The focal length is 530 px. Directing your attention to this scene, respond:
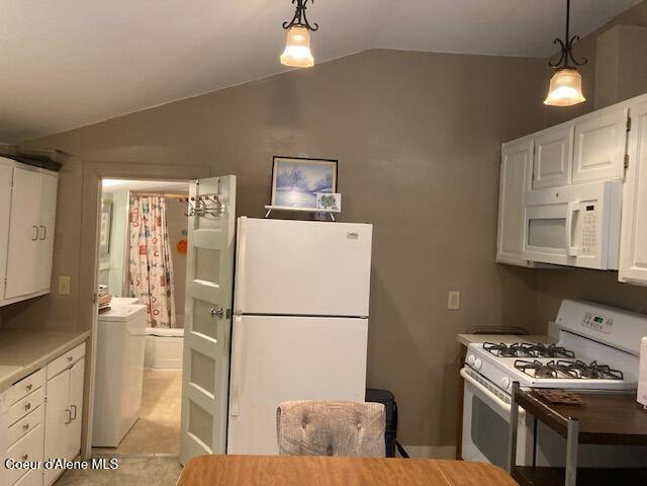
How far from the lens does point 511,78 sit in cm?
356

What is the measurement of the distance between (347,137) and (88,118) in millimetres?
1603

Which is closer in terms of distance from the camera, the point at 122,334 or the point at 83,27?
the point at 83,27

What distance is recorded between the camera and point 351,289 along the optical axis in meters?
2.89

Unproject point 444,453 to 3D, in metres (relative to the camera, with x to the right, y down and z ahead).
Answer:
(0.80, 1.39, 3.50)

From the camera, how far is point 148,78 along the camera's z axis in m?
2.82

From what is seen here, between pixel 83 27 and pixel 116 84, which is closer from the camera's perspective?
pixel 83 27

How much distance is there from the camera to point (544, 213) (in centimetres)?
286

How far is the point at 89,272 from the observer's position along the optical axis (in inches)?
131

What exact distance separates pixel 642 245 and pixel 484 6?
1493mm

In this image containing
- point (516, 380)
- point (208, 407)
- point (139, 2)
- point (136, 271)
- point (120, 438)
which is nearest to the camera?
point (139, 2)

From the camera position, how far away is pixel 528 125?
357 centimetres

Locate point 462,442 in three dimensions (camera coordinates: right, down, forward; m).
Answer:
(0.84, 1.21, 3.20)

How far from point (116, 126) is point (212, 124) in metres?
0.60

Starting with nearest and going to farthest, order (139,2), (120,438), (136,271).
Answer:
(139,2), (120,438), (136,271)

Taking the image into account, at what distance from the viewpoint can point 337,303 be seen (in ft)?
9.45

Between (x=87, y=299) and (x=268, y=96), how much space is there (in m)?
1.72

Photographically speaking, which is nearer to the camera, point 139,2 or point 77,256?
point 139,2

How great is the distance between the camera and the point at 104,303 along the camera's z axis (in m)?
3.76

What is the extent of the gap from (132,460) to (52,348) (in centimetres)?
102

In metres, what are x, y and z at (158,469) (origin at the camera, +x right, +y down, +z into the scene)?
(-1.02, 1.40, 3.28)

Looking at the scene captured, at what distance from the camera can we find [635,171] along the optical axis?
7.18ft

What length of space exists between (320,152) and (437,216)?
88cm
